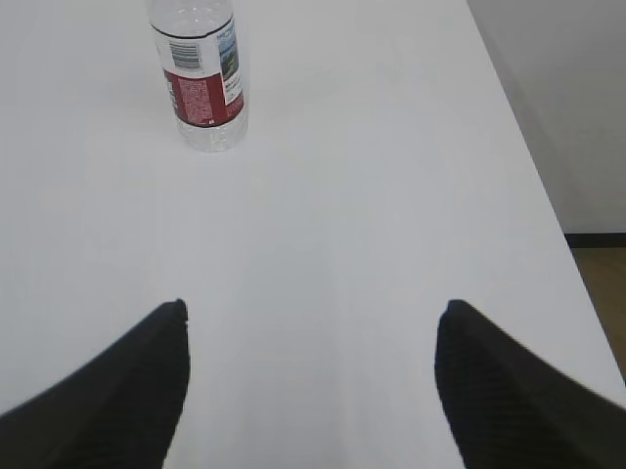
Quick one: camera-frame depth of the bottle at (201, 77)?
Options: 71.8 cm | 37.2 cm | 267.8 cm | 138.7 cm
37.2 cm
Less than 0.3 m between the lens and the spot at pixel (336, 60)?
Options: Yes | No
No
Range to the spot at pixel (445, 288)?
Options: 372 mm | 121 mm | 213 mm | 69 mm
372 mm
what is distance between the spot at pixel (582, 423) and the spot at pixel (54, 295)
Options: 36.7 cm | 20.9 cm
36.7 cm
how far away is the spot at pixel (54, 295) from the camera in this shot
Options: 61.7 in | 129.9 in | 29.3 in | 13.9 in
13.9 in
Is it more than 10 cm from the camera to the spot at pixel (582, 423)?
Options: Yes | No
No
